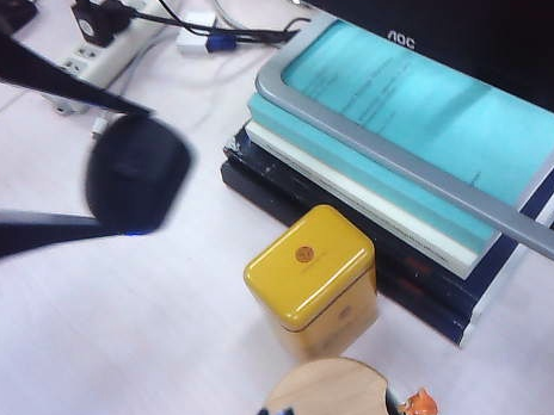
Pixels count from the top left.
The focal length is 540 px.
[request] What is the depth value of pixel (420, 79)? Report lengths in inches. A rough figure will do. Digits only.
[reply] 19
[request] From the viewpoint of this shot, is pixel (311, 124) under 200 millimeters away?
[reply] No
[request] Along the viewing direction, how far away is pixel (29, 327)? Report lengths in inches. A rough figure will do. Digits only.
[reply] 21
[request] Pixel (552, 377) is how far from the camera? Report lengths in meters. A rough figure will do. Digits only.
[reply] 0.43
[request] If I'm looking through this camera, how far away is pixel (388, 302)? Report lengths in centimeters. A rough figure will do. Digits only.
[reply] 48
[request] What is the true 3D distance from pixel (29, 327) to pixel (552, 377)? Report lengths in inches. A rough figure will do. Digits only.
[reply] 19
